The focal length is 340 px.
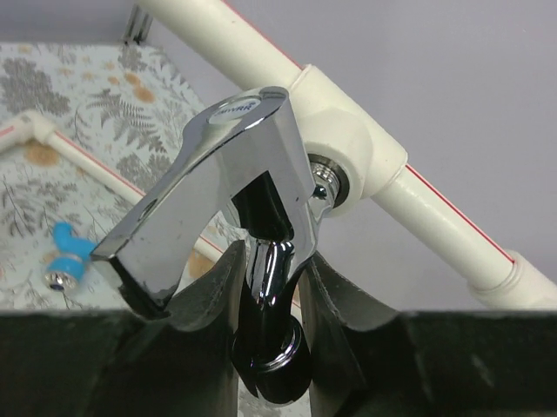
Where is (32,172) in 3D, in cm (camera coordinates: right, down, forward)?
(-32.9, -5.0, 45.4)

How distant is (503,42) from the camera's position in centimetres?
41.8

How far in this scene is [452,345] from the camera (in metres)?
0.032

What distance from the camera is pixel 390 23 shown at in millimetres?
482

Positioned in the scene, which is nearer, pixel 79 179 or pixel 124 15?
pixel 79 179

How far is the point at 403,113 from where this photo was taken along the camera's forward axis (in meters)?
0.516

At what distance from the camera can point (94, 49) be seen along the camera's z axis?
635 millimetres

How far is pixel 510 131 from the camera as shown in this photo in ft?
1.468

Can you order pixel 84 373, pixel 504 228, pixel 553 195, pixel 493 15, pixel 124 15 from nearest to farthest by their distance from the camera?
pixel 84 373 → pixel 493 15 → pixel 553 195 → pixel 504 228 → pixel 124 15

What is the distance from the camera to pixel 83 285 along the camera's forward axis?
16.48 inches

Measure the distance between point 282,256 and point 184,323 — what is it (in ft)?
0.166

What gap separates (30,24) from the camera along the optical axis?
60.6cm

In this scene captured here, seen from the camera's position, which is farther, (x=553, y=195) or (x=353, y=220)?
(x=353, y=220)

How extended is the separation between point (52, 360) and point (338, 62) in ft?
1.909

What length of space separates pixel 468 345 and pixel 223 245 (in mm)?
551

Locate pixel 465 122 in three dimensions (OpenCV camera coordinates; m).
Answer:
(0.263, -0.123, 0.473)

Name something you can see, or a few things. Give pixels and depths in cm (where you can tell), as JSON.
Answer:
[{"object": "shiny silver faucet", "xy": [228, 165], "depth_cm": 9.1}, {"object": "white tee fitting", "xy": [352, 161]}]

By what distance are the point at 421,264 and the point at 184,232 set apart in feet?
1.889
